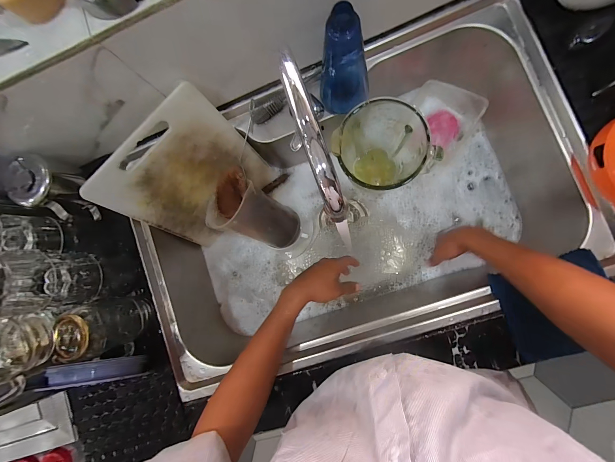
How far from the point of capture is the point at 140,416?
20.83 inches

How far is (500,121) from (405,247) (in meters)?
0.313

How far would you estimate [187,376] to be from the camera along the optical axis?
52.4 centimetres

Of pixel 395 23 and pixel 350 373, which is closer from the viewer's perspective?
pixel 350 373

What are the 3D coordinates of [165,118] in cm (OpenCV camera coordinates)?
(-22.9, -18.2, 45.0)

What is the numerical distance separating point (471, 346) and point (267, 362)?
315mm

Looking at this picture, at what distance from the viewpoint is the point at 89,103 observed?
1.455 feet

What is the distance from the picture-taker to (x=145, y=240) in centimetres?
54.7

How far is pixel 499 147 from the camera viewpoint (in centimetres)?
58.9

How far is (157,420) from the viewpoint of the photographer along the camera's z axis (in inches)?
20.44

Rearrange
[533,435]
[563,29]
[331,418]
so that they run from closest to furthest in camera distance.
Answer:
[533,435] → [331,418] → [563,29]

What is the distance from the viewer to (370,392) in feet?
1.009

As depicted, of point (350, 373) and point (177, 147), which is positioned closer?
point (350, 373)

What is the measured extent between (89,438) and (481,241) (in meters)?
0.810

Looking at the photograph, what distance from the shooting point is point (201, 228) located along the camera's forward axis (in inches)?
25.23

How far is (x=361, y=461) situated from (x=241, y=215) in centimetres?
40.8

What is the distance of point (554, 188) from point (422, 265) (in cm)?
26.6

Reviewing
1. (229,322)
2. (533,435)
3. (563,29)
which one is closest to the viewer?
(533,435)

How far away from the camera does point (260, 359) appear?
410mm

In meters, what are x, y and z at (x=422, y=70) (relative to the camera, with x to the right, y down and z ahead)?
(0.230, -0.320, 0.559)

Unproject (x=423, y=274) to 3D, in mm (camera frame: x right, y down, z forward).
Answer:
(253, 95, 613)

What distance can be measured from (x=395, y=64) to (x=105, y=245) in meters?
0.661

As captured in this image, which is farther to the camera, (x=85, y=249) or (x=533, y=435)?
(x=85, y=249)
